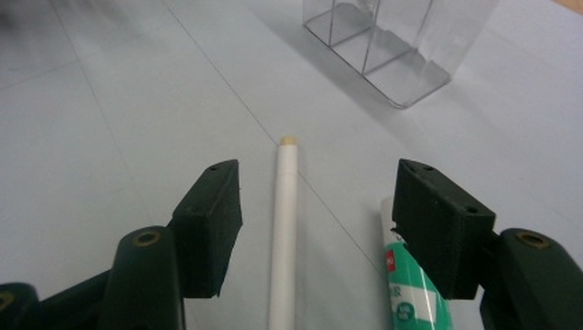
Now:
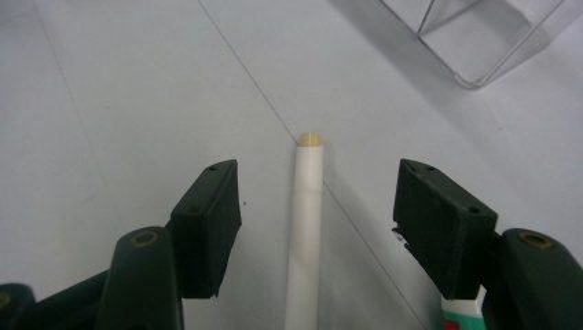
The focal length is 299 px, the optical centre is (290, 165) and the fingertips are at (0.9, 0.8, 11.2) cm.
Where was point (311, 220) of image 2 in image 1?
[290, 195]
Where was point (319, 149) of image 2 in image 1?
[294, 147]
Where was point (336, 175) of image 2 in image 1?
[308, 167]
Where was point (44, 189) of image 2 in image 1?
[81, 184]
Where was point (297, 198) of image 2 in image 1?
[278, 182]
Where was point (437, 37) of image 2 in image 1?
[376, 76]
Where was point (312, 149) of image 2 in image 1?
[289, 147]
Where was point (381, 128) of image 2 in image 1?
[339, 135]
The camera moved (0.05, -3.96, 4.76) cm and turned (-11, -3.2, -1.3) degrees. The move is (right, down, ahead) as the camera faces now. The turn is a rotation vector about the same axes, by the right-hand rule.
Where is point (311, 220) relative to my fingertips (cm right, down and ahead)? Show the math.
In image 1: (290, 195)
Lens distortion: small
Without the rotation = (290, 195) rotated by (11, 3.2, 1.3) degrees = (307, 138)
Disparity in y = 138 − 220 = -82 px
Pixels from centre = 138 − 165 = -27 px
Depth = (focal length × move down − pixels from centre × move ahead) / disparity = (299 × (-3.96) − (-27) × 4.76) / (-82) = (-1184.04 − (-128.52)) / (-82) = -1055.52 / (-82) = 12.9 cm
Right of the camera = (x − centre x) × depth / focal length = (311 − 290) × 12.9 / 299 = 0.9 cm
Down from the camera = (y − centre y) × depth / focal length = (220 − 165) × 12.9 / 299 = 2.4 cm
Offset = (right, down, depth) − fingertips = (0.9, 2.4, 12.9) − (0.9, 0.8, 11.2) = (0.0, 1.6, 1.7) cm
Would closing now pinch that exact spot? no
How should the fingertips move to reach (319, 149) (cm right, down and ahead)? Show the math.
In image 1: (294, 147)
Lens distortion: small
Without the rotation = (294, 147) rotated by (11, 3.2, 1.3) degrees = (312, 88)
Disparity in y = 88 − 149 = -61 px
Pixels from centre = 88 − 165 = -77 px
Depth = (focal length × move down − pixels from centre × move ahead) / disparity = (299 × (-3.96) − (-77) × 4.76) / (-61) = (-1184.04 − (-366.52)) / (-61) = -817.52 / (-61) = 13.4 cm
Right of the camera = (x − centre x) × depth / focal length = (319 − 290) × 13.4 / 299 = 1.3 cm
Down from the camera = (y − centre y) × depth / focal length = (149 − 165) × 13.4 / 299 = -0.7 cm
Offset = (right, down, depth) − fingertips = (1.3, -0.7, 13.4) − (0.9, 0.8, 11.2) = (0.4, -1.5, 2.2) cm
Would closing now pinch that exact spot? no
